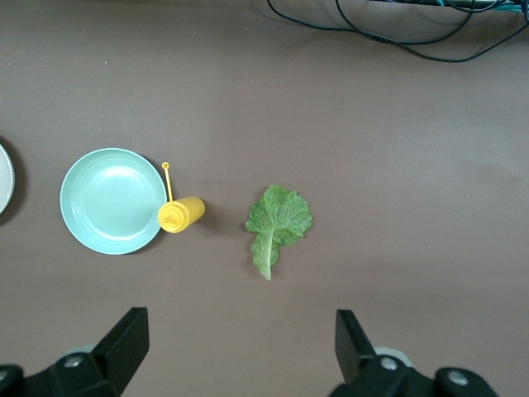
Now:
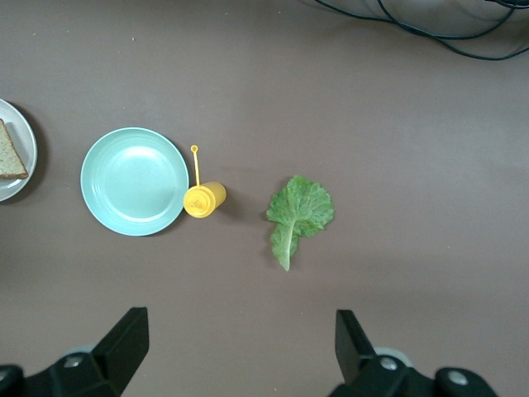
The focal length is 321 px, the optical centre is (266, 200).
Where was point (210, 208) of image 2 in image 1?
[184, 222]
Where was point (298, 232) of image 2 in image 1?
[278, 241]
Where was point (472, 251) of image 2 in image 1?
[452, 250]
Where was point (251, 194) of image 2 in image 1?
[230, 206]
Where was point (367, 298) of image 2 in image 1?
[352, 302]
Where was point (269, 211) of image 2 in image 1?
[248, 222]
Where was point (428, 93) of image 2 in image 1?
[396, 97]
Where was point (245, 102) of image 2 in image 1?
[218, 117]
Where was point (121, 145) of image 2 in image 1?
[98, 165]
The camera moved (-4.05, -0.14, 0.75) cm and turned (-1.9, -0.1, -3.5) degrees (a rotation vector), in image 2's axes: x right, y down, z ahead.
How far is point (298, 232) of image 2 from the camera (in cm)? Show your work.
Match in image 1: (278, 241)
Lens distortion: small
Without the rotation = (278, 241) rotated by (1.9, 0.1, 3.5) degrees = (276, 231)
Shift in x = 276 - 298 = -22 px
Pixels from centre = 276 - 266 = 10 px
Depth = (focal length * move right - pixels from centre * move ahead) / shift = (321 * (-4.05) - 10 * 0.75) / (-22) = (-1300.05 - 7.5) / (-22) = -1307.55 / (-22) = 59.4 cm
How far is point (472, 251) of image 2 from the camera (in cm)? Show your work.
Match in image 1: (452, 250)
Lens distortion: small
Without the rotation = (452, 250) rotated by (1.9, 0.1, 3.5) degrees = (449, 250)
Shift in x = 449 - 472 = -23 px
Pixels from centre = 449 - 266 = 183 px
Depth = (focal length * move right - pixels from centre * move ahead) / shift = (321 * (-4.05) - 183 * 0.75) / (-23) = (-1300.05 - 137.25) / (-23) = -1437.3 / (-23) = 62.5 cm
